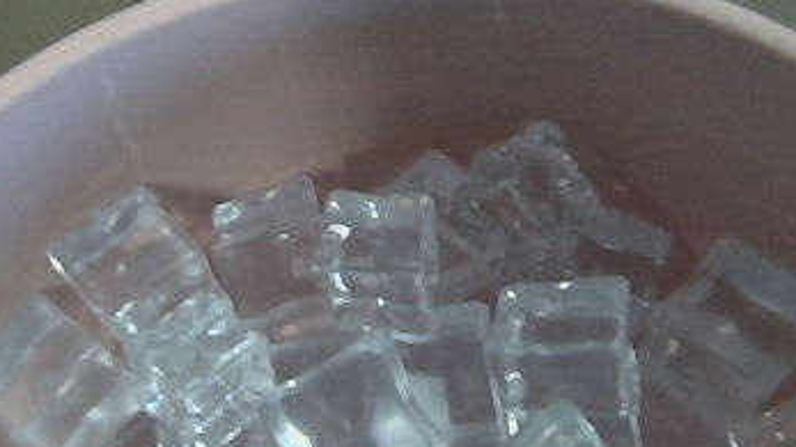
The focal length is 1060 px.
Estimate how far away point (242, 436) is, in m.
0.177
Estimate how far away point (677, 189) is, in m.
0.180
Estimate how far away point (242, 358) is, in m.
0.180
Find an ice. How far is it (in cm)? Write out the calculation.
Pixel: (49, 381)
Edges: (9, 435), (100, 344)
Size in pixels = √((100 − 9)² + (435 − 344)²) = 129 px
Physical size ≈ 2.3 cm
Distance = focal length × physical size ÷ size in pixels = 1060 × 2.3 ÷ 129 = 18.9 cm
